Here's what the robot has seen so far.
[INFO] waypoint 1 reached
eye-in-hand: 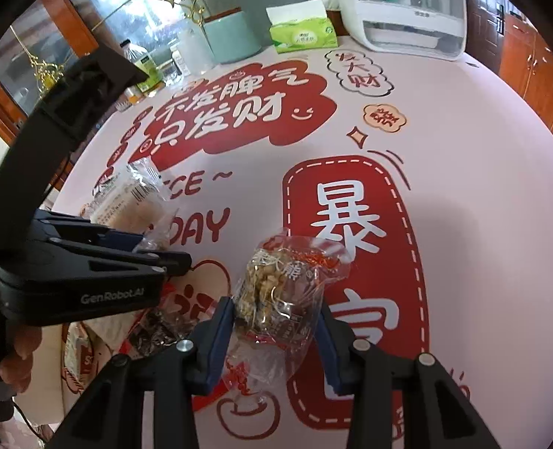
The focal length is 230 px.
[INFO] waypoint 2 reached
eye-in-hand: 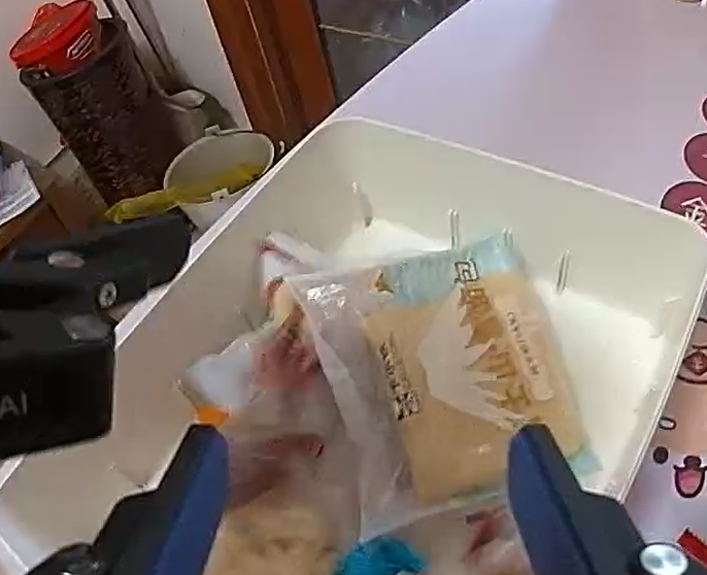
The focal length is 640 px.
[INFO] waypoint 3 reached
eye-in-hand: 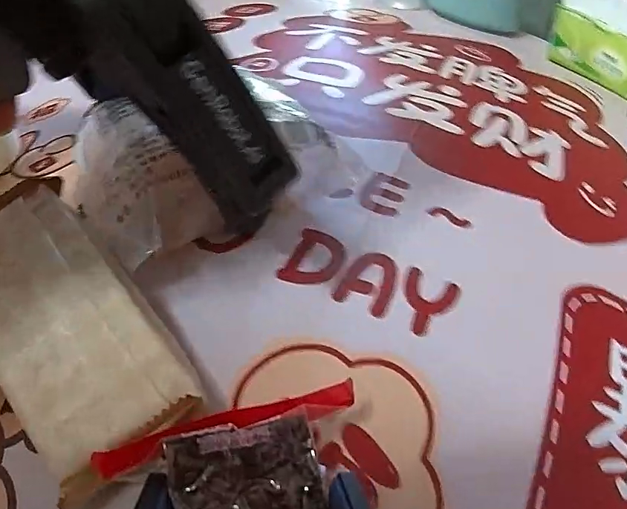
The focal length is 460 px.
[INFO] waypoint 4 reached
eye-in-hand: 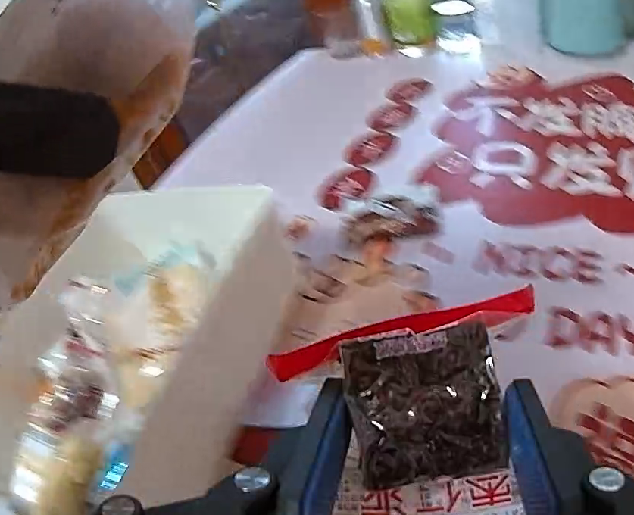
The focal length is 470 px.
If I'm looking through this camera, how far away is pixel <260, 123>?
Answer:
About 63.3 centimetres from the camera.
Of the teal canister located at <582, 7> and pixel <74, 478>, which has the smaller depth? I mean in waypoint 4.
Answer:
I'd say pixel <74, 478>.
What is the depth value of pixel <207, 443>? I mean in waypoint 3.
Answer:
10.7 centimetres.
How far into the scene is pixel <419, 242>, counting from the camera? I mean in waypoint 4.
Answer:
Roughly 36.5 centimetres.
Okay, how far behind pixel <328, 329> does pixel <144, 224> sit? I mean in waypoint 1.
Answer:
Roughly 11.4 centimetres.
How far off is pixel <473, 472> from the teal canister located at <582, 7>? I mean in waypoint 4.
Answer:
Around 58.8 centimetres, point to point.
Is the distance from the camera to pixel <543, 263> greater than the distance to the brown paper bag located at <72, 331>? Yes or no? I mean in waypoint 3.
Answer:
Yes
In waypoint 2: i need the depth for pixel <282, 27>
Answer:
Close to 123.5 centimetres.
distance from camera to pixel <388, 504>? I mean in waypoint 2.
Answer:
Approximately 28.7 centimetres.
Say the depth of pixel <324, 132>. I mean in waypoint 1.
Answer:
Its depth is about 21.4 centimetres.
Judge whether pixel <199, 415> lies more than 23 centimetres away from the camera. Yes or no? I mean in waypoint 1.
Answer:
No
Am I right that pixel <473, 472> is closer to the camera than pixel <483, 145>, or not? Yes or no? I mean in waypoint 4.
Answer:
Yes
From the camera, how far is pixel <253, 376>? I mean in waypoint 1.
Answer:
Looks like 12.1 centimetres.
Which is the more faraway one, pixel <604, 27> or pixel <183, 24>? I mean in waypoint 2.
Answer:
That would be pixel <183, 24>.
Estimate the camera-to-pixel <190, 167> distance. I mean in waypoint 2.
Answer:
I'd estimate 145.3 centimetres.
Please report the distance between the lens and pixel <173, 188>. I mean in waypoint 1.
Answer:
Estimated at 22.9 centimetres.
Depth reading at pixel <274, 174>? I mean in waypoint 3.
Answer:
Looks like 13.1 centimetres.
